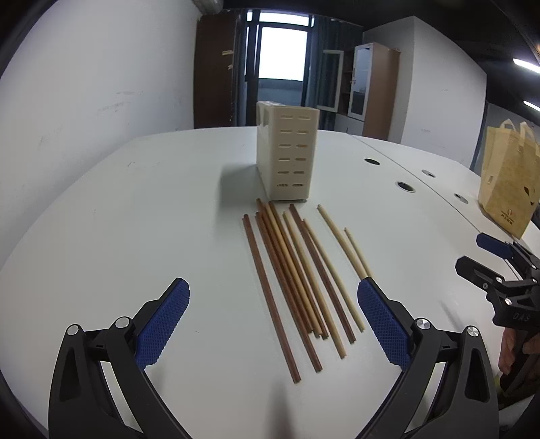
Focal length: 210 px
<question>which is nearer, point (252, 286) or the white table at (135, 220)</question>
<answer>point (252, 286)</answer>
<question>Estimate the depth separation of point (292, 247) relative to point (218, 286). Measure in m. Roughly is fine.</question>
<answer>0.06 m</answer>
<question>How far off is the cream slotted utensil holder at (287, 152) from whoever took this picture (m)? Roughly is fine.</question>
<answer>0.30 m</answer>
